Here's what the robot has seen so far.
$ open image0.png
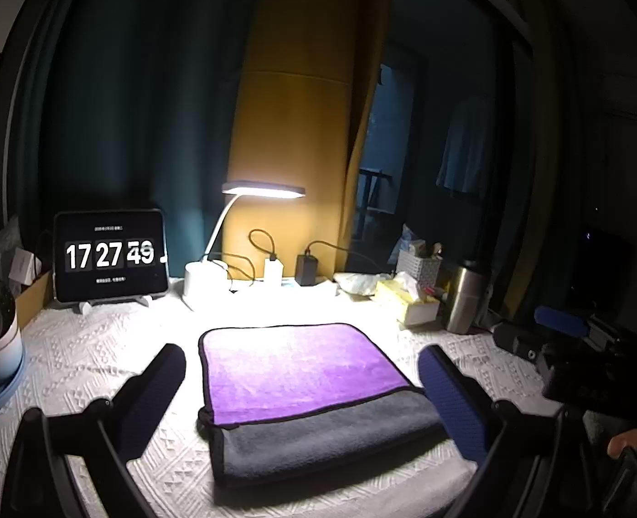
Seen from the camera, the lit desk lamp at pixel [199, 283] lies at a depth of 52.1 cm.
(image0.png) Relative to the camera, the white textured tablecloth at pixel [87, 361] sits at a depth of 28.1 cm.
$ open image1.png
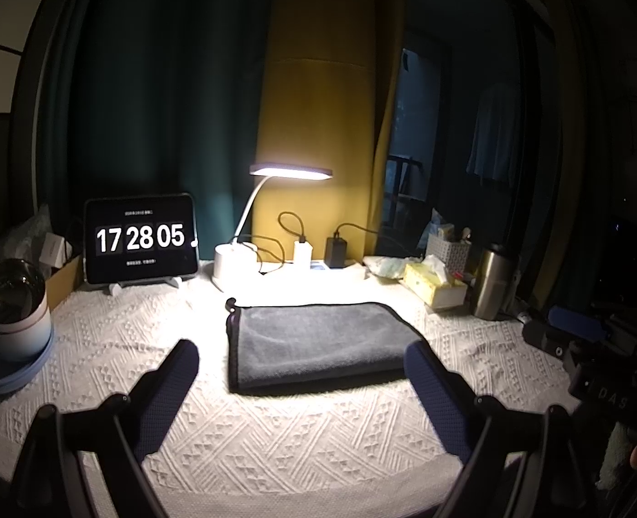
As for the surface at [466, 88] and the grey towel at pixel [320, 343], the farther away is the surface at [466, 88].
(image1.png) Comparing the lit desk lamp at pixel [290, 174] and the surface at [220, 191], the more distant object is the surface at [220, 191].
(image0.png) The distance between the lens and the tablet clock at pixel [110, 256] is 44.2 cm.
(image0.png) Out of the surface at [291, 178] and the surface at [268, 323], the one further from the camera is the surface at [291, 178].
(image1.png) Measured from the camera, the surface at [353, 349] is 39.3 cm away.
